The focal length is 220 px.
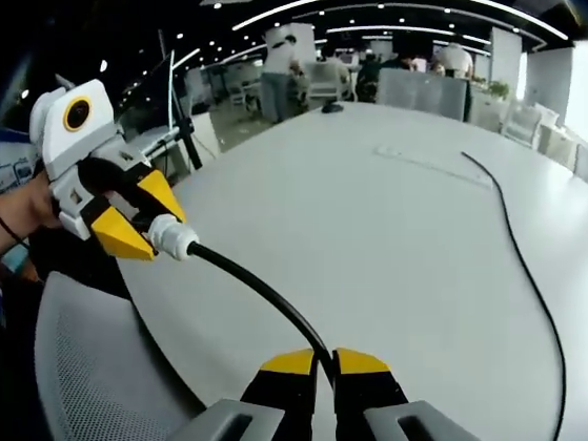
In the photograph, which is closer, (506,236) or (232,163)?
(506,236)

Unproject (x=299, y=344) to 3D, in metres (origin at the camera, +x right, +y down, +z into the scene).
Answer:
(0.003, 0.125, 0.200)

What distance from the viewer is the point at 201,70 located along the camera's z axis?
420.1 centimetres

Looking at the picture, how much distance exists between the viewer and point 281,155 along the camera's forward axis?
0.567m

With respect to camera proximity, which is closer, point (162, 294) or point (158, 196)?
point (158, 196)

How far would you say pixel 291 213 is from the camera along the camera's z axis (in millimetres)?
369

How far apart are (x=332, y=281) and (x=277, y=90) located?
135.11 inches

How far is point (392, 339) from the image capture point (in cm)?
18.2

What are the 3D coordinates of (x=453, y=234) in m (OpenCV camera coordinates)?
(0.233, 0.016, 0.266)

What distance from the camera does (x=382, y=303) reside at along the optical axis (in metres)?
0.216

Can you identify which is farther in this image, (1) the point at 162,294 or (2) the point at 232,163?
(2) the point at 232,163

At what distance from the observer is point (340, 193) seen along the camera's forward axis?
0.388 m

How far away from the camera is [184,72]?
3904mm

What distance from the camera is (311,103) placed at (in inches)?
110.90

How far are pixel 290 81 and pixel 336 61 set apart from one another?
2.520 feet

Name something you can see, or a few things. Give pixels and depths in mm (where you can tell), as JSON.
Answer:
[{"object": "gland", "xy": [171, 238], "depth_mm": 108}, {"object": "cable", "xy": [256, 286]}]

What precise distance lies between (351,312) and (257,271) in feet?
0.440

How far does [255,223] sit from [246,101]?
177.39 inches
